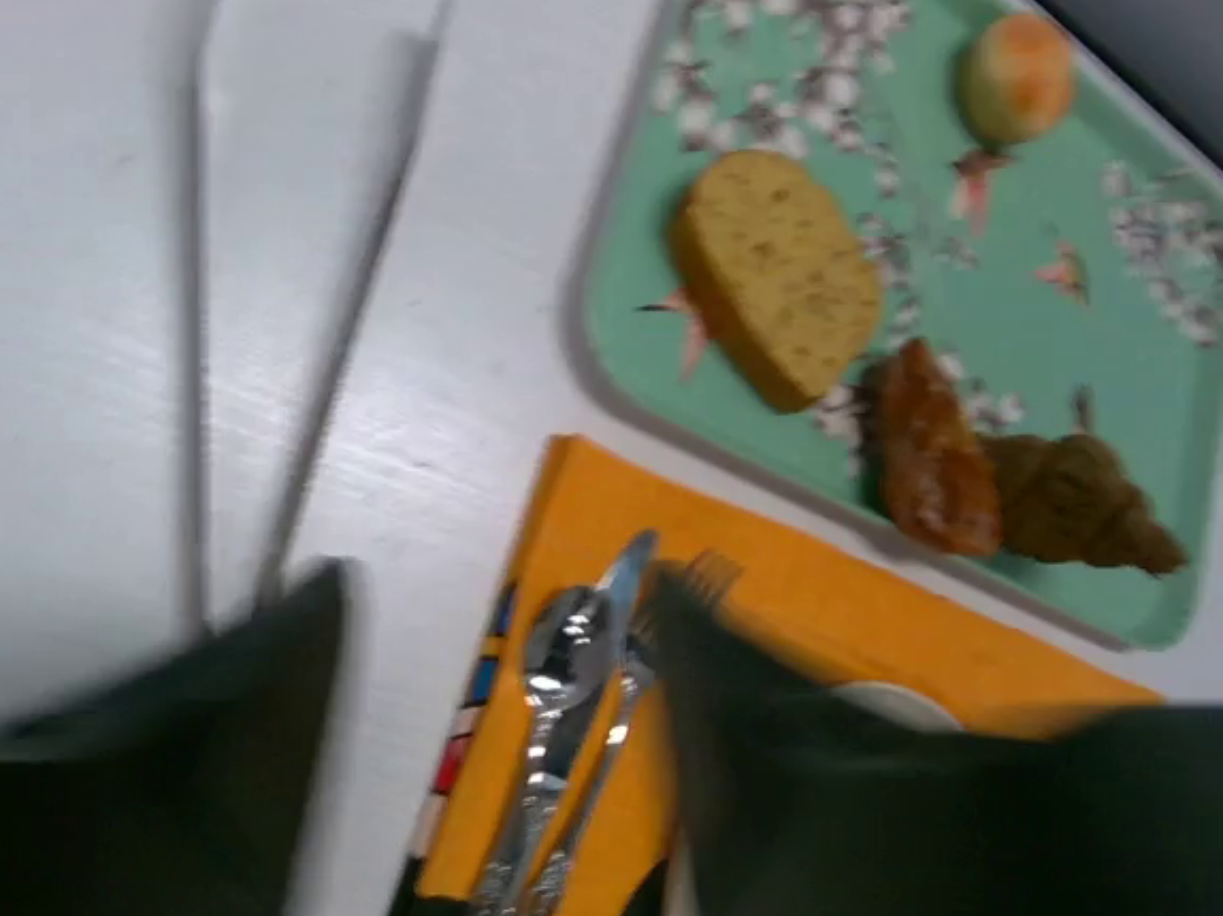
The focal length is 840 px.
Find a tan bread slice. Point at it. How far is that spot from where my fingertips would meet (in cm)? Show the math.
Where the fingertips would meet: pixel (494, 577), depth ≈ 14.9 cm
Tan bread slice: pixel (780, 282), depth ≈ 36.9 cm
Ahead = object depth − fingertip depth = 36.9 − 14.9 = 22.0 cm
Right of the fingertips ≈ 11.9 cm
Down from the fingertips ≈ -10.6 cm
Distance = √(ahead² + right² + down²) = √(22.0² + 11.9² + (-10.6)²) = 27.2 cm
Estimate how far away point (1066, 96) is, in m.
0.442
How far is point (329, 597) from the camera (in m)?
0.127
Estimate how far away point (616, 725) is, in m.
0.349
